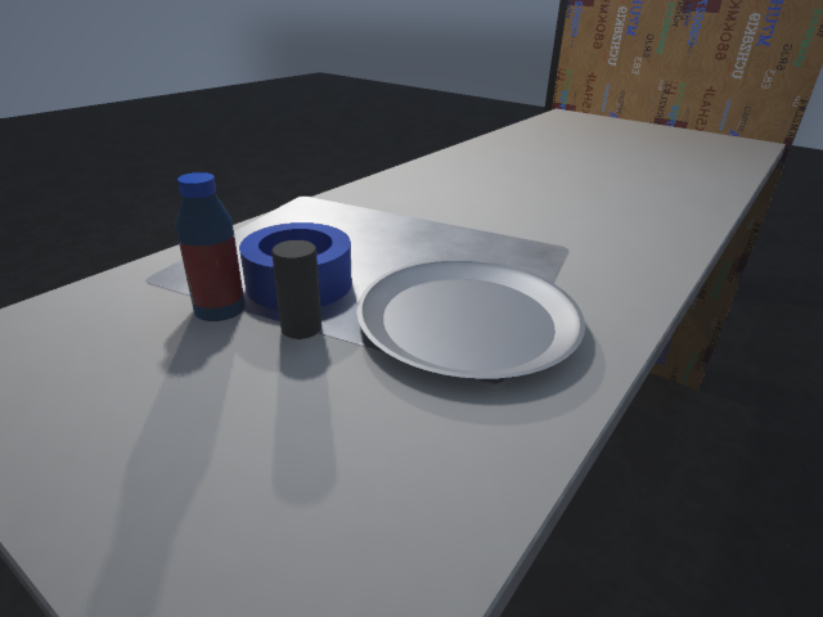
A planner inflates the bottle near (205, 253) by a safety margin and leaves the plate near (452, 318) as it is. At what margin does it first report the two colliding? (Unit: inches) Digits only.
4.5
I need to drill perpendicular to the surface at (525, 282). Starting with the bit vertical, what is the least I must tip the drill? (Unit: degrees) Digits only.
30
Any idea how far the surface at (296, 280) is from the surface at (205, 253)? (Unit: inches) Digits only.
3.6
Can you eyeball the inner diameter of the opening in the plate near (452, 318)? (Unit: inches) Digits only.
8.2
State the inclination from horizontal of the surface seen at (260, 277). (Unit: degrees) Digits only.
90
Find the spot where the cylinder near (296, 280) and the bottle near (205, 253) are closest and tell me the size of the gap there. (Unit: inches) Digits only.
2.0
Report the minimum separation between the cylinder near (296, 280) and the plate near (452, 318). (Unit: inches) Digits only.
1.3
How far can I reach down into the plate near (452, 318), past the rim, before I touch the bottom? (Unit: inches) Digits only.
0.5
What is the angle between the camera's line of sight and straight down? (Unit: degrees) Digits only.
59
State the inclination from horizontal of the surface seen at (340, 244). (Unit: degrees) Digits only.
0
